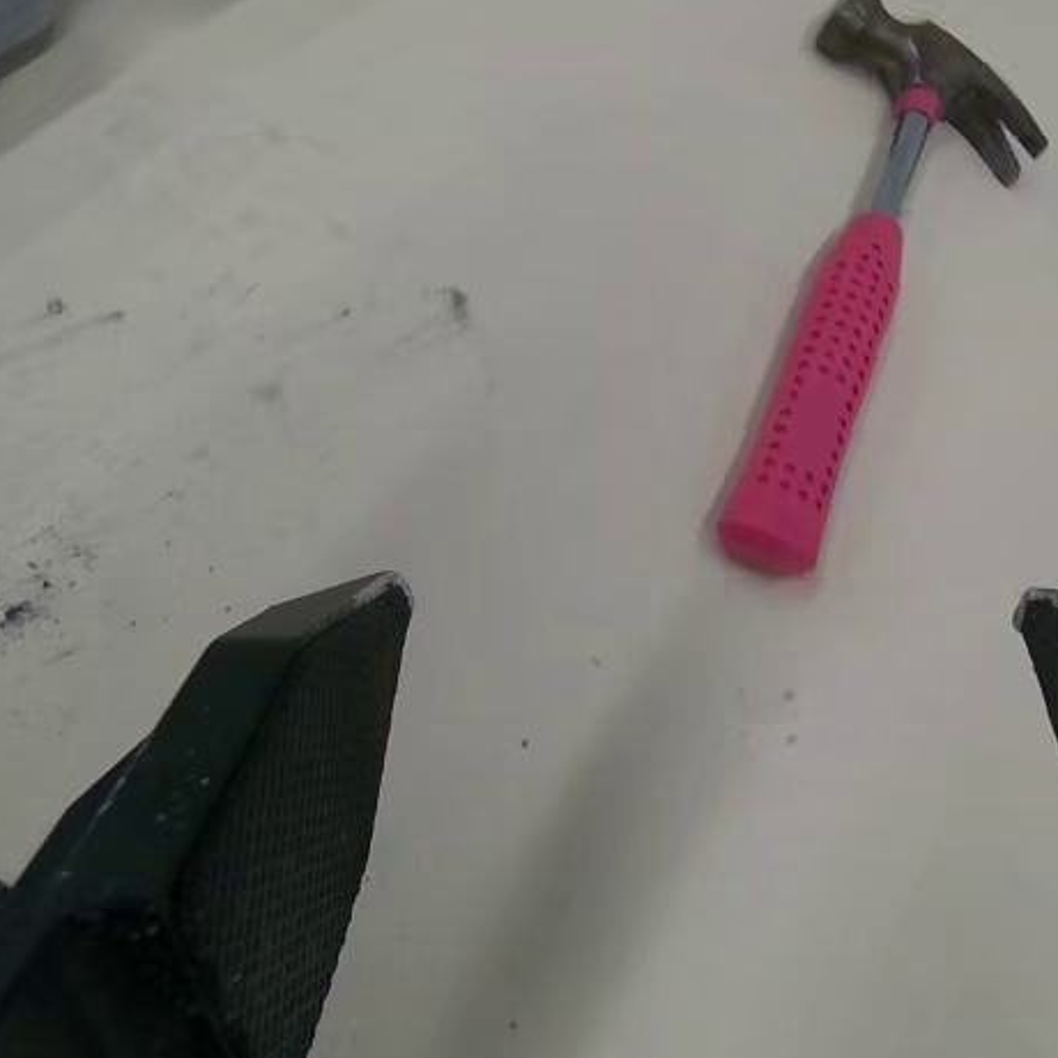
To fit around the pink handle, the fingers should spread 2.0 centimetres.
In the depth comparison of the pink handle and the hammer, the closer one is the pink handle.
